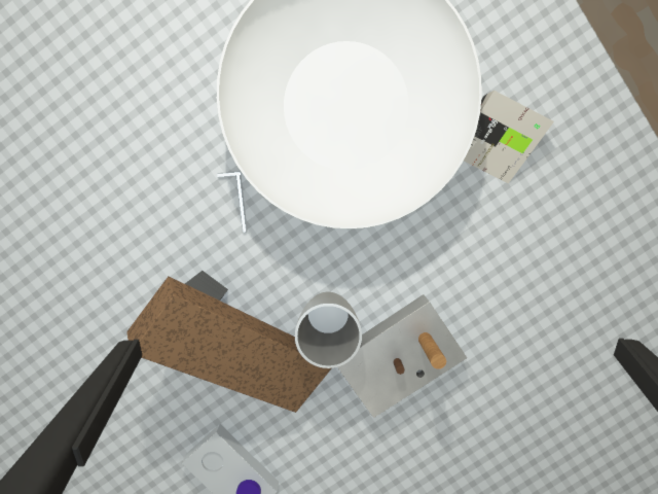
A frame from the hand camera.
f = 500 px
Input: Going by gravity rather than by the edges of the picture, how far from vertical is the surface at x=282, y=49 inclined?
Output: 47°
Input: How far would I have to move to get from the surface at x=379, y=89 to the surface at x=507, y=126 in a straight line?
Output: 0.127 m
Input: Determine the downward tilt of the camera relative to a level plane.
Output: 82°
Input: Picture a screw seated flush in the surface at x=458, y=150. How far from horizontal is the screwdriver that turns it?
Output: 21°
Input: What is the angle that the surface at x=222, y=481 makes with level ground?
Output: 0°
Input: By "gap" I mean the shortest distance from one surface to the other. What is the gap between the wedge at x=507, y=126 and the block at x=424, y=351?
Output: 0.139 m
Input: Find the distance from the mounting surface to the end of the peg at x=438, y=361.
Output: 0.060 m
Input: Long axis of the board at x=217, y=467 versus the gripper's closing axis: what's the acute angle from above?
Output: 48°
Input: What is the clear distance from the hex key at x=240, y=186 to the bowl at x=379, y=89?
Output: 0.041 m
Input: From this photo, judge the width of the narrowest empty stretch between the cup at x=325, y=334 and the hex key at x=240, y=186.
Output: 0.095 m
